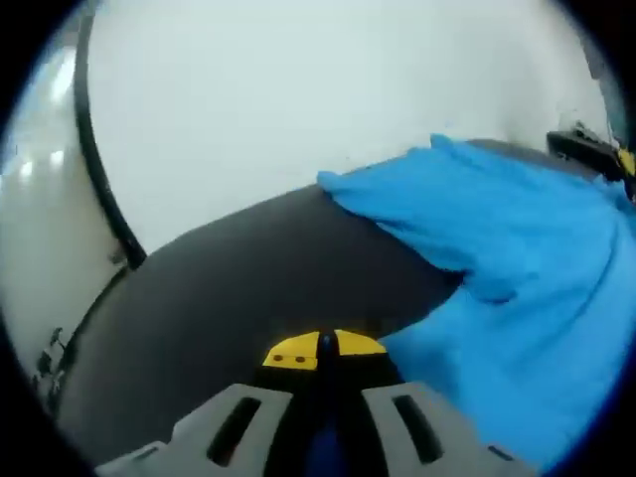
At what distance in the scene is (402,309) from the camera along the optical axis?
129mm

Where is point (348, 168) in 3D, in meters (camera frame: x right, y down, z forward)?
(0.067, -0.179, 0.515)

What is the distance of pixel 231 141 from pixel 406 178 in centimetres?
40.4

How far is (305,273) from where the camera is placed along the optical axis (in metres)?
0.20

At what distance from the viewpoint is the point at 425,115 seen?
1.539 ft

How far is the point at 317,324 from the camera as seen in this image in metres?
0.14

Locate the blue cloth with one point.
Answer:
[517,258]

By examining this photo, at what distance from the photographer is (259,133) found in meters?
0.44

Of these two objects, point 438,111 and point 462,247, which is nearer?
point 462,247

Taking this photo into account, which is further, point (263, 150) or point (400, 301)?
point (263, 150)

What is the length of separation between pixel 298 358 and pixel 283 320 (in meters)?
0.08

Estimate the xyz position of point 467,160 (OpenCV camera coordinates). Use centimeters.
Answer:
(27.2, -14.6, 30.4)

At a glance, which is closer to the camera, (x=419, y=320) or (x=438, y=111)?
(x=419, y=320)

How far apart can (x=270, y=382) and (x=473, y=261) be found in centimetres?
14.8

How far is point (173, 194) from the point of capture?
18.29 inches

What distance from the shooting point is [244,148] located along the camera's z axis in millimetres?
452

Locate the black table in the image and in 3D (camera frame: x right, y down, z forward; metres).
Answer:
[229, 288], at (-0.104, 0.056, 0.215)

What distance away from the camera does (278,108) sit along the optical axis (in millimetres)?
421

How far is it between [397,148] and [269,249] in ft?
1.46
